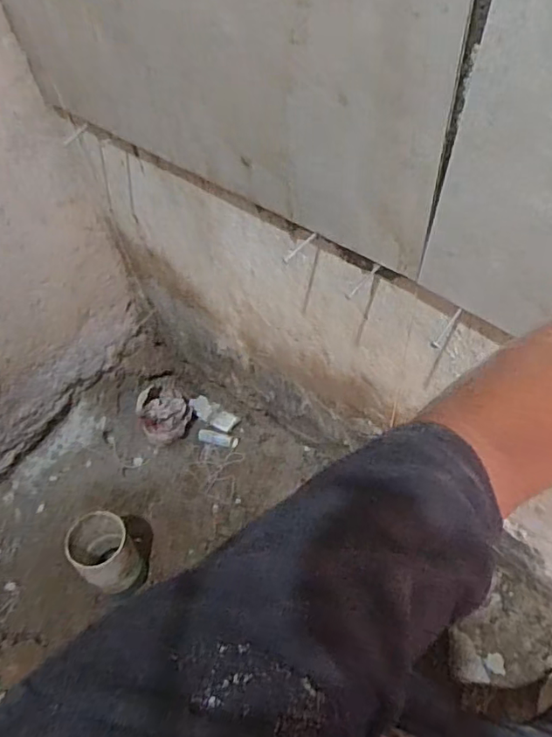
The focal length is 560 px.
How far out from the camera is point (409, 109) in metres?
0.421

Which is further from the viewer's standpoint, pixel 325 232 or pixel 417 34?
pixel 325 232

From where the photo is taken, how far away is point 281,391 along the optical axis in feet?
3.380

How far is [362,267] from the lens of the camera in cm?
60.3

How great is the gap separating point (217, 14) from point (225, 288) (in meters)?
0.447

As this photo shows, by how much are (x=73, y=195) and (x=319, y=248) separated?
0.511 metres

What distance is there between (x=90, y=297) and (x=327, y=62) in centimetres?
77.6

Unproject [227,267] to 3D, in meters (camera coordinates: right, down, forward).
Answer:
(-0.072, -0.150, 0.823)

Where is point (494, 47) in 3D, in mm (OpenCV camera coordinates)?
(139, -204, 351)

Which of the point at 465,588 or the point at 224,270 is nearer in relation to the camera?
the point at 465,588

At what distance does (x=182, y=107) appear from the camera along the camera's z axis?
596 mm

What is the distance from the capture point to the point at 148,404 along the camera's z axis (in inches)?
45.18

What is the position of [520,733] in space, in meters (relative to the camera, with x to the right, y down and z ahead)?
(0.263, 0.392, 0.596)

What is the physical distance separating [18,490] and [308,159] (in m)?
0.964

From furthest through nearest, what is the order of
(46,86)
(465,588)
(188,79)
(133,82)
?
(46,86) → (133,82) → (188,79) → (465,588)

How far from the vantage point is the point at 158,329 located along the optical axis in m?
1.281

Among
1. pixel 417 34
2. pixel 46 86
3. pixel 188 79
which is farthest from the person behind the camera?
pixel 46 86

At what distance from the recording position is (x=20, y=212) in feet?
2.876

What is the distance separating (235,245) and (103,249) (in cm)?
39.8

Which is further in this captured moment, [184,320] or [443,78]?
[184,320]

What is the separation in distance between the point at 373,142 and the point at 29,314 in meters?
0.759

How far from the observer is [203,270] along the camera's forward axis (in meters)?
0.882

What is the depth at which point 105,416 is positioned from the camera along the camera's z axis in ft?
4.162
